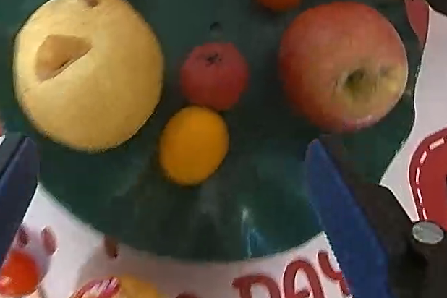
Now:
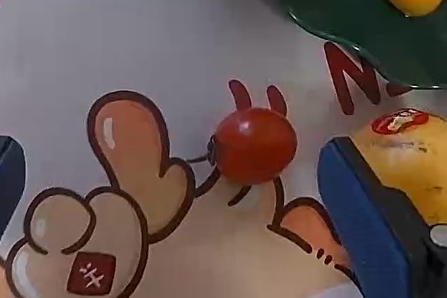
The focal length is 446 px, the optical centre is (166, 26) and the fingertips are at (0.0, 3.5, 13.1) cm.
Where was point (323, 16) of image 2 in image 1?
[67, 191]
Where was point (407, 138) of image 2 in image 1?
out of view
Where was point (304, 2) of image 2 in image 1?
[56, 176]
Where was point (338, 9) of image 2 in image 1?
[86, 185]
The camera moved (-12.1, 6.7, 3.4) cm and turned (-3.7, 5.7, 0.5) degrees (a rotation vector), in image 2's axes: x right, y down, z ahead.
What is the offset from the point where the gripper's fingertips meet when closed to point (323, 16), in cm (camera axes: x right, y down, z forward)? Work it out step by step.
Same point in image 1: (67, 191)
Lens distortion: large, but it has little effect on this depth
Without the rotation = (67, 191) rotated by (3.7, -5.7, -0.5) degrees = (23, 164)
Parallax in x = 23 - 323 = -300 px
Pixels from centre = 23 - 166 = -143 px
Depth = (focal length * move right - pixels from centre * move ahead) / parallax = (446 * (-12.1) - (-143) * 3.4) / (-300) = (-5396.6 - (-486.2)) / (-300) = -4910.4 / (-300) = 16.4 cm
Right of the camera ~ 6.1 cm
Down from the camera ~ -0.4 cm
From the fingertips = (right, down, depth) - fingertips = (6.1, -0.4, 16.4) - (0.0, 3.5, 13.1) = (6.1, -3.9, 3.3) cm
Would closing now pinch that exact spot? no
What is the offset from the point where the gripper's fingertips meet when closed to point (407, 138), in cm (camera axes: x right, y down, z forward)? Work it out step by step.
Same point in image 1: out of view, so can't triangulate
Estimated depth ~ 12.2 cm
Right of the camera ~ 7.6 cm
Down from the camera ~ 3.5 cm
From the fingertips = (right, down, depth) - fingertips = (7.6, 3.5, 12.2) - (0.0, 3.5, 13.1) = (7.6, 0.0, -0.9) cm
Would closing now pinch that exact spot? no
